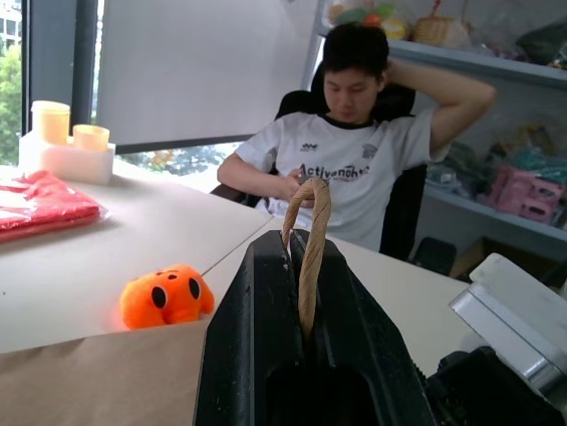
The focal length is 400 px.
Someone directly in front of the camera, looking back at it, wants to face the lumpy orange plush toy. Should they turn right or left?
right
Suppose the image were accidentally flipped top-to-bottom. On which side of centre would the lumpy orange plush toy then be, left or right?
left
